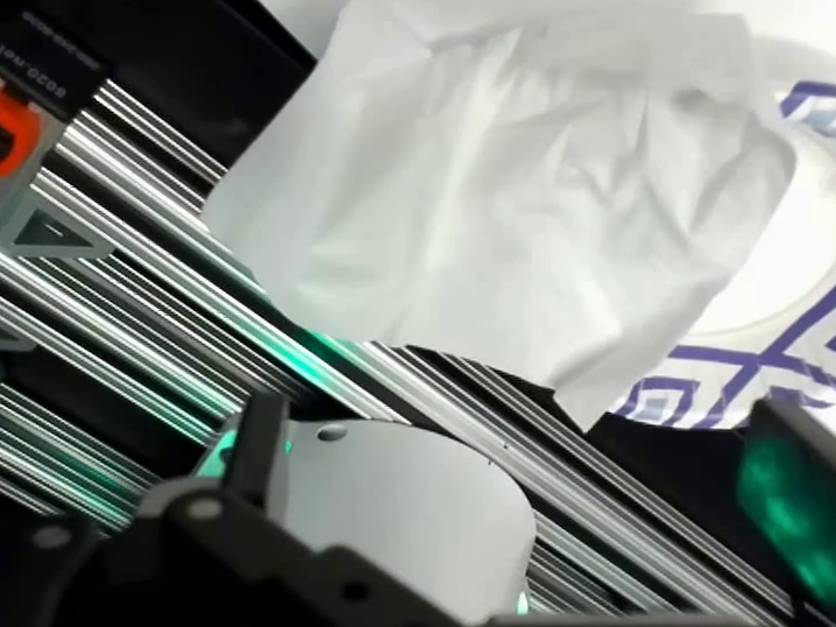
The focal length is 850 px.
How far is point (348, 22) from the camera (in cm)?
28.9
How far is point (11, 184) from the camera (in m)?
0.315
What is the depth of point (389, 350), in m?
0.337
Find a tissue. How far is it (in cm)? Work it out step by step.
Position in the image: (498, 198)
Edges: (296, 95), (748, 251)
Apparent size = √((748 - 296)² + (251 - 95)²) = 478 px
Real size ≈ 14.9 cm
Depth = focal length · real size / apparent size = 850 · 14.9 / 478 = 26.5 cm
